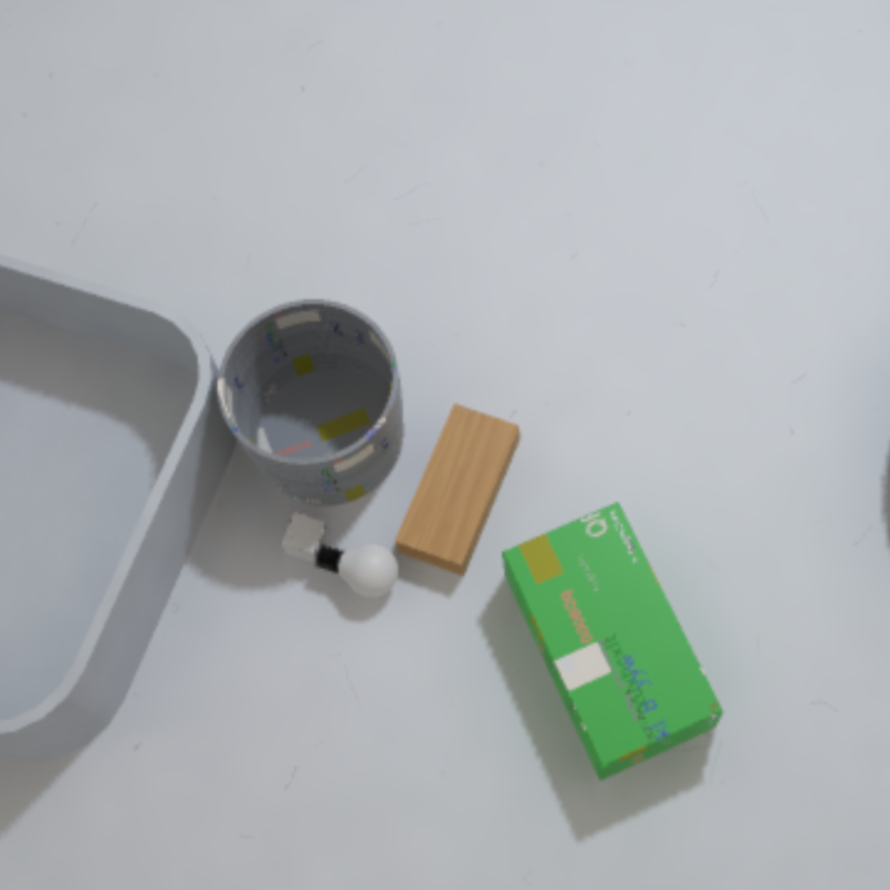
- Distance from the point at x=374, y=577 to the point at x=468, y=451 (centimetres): 7.8
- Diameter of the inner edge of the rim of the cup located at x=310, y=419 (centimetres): 7.8
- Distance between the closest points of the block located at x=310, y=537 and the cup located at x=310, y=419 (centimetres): 0.9
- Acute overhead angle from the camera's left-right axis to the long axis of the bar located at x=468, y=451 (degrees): 68
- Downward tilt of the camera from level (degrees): 68
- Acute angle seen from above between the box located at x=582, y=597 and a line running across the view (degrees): 67
